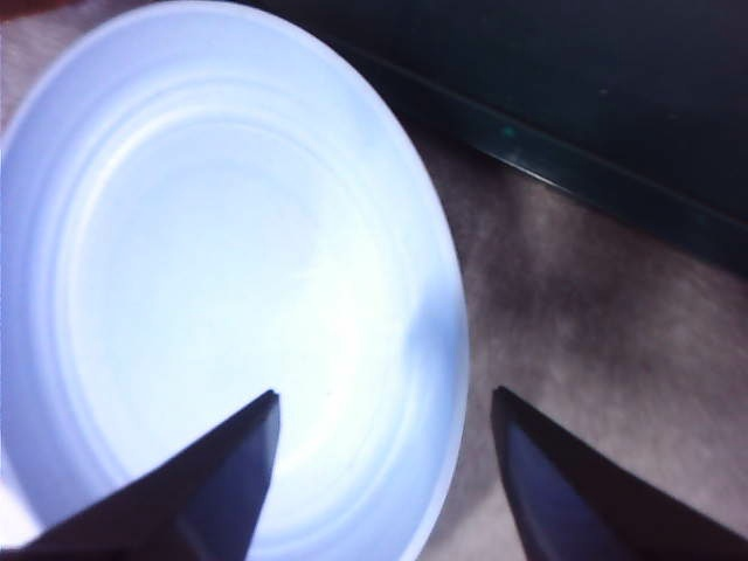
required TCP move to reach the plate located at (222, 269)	left by 6 cm; up by 1 cm; forward by 7 cm
